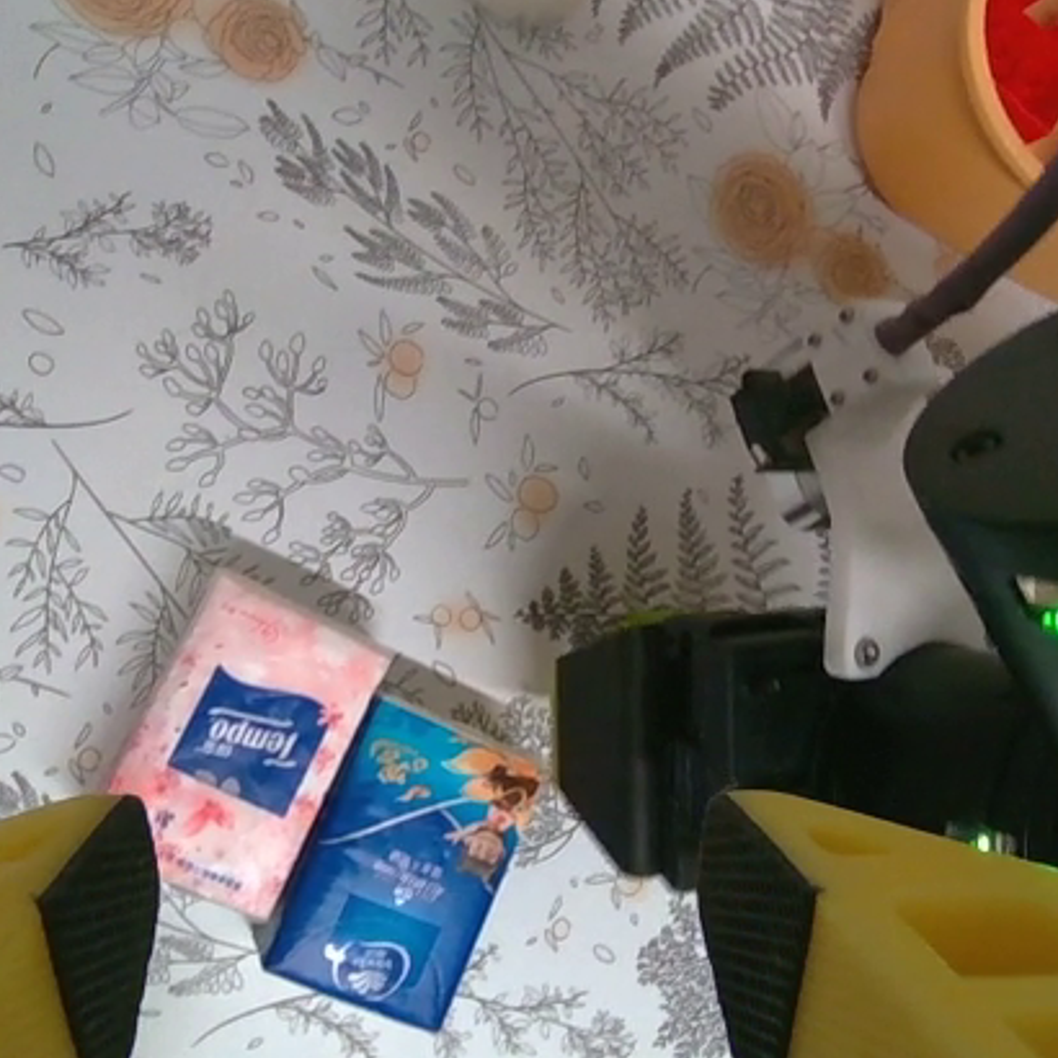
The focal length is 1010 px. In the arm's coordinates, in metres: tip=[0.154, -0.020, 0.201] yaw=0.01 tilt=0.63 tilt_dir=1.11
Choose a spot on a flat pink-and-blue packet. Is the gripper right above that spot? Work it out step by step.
Flat pink-and-blue packet: at (251, 741)
Going straight down, the gripper lands at: (217, 675)
Offset right in the picture ≈ 0.009 m
Offset up in the picture ≈ -0.017 m
Picture right, in the arm's axes = (cos(yaw), sin(yaw)) = (cos(0.01), sin(0.01)) = (1.000, 0.010)
Picture up, in the arm's axes = (-sin(yaw), cos(yaw)) = (-0.010, 1.000)
Move = offset right * picture right + offset up * picture up = 0.009 * (1.000, 0.010) + (-0.017) * (-0.010, 1.000) = (0.009, -0.017) m
New position = tip + move = (0.154, -0.020) + (0.009, -0.017) = (0.163, -0.037) m
Distance to move = sqrt(0.009^2 + (-0.017)^2) = 0.019 m
Lined up (within 0.02 m)? 0.019 < 0.02, so yes
